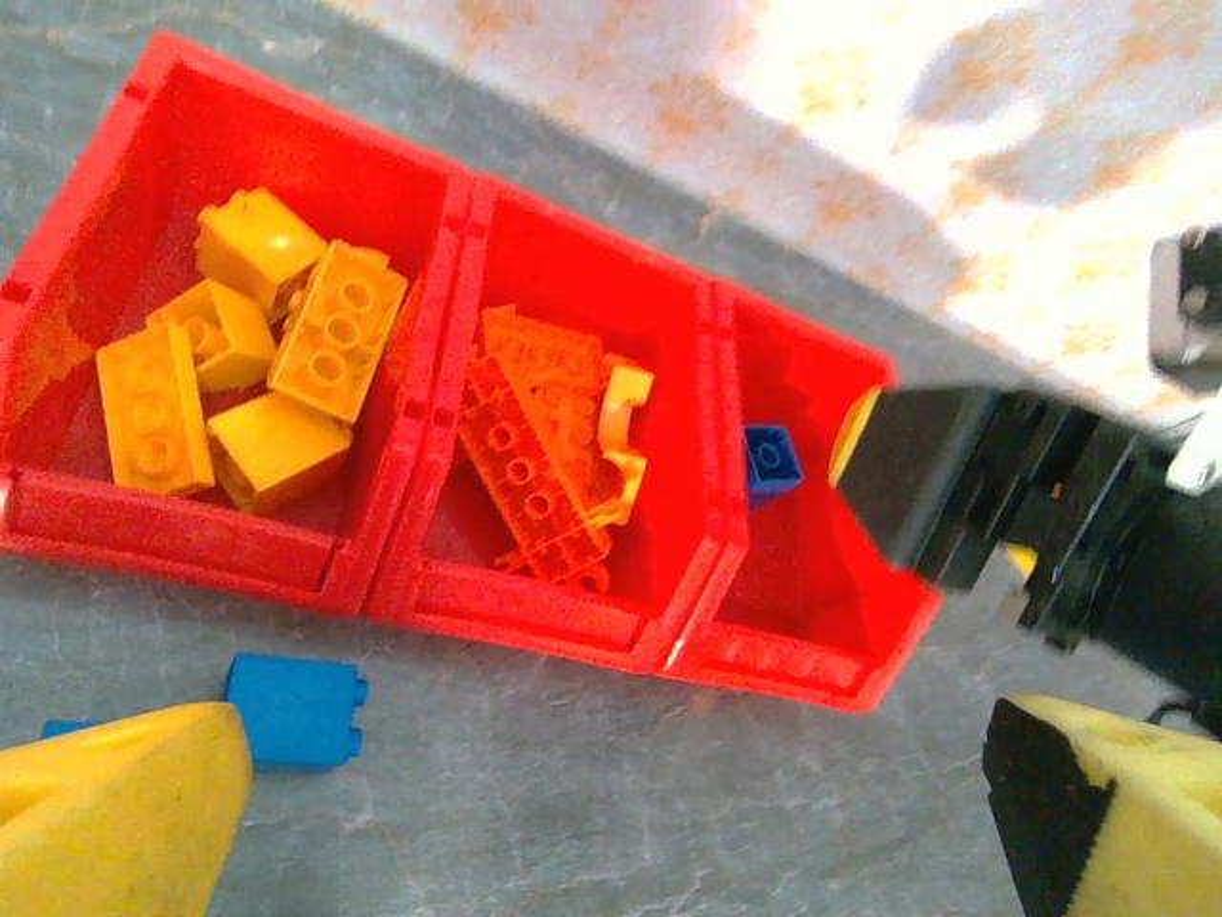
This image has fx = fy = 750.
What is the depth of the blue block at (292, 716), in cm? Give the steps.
Physical size ≈ 3.3 cm
Opposite edges: (287, 768), (298, 658)
Size in the image = √((298 - 287)² + (768 - 658)²) = 111 px
Depth = focal length · physical size / size in the image = 750 · 3.3 / 111 = 22.3 cm
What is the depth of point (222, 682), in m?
0.26
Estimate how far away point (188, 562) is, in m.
0.24
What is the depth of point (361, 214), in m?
0.32
